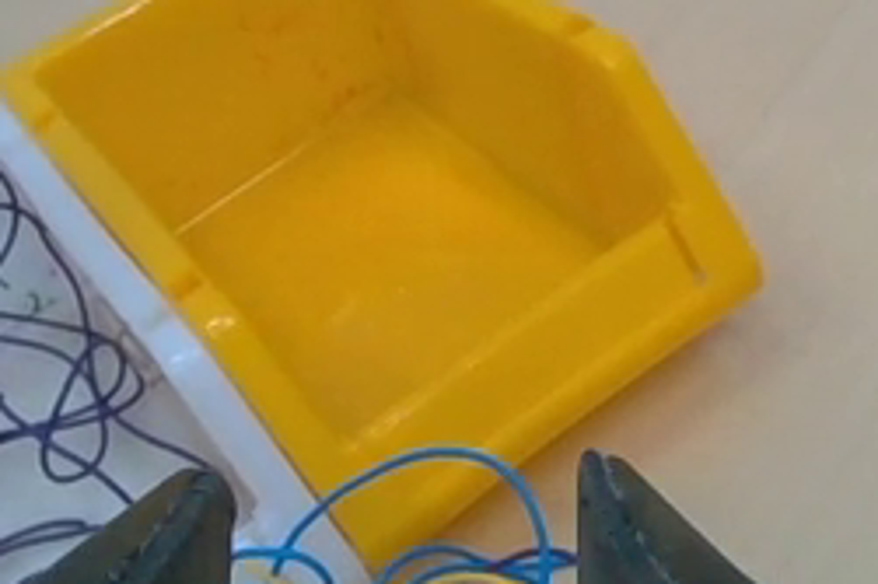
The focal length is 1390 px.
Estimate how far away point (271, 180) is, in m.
0.447
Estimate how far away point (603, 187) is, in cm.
36.3
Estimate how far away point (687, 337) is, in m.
0.334
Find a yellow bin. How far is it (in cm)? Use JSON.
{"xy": [414, 194], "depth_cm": 42.6}
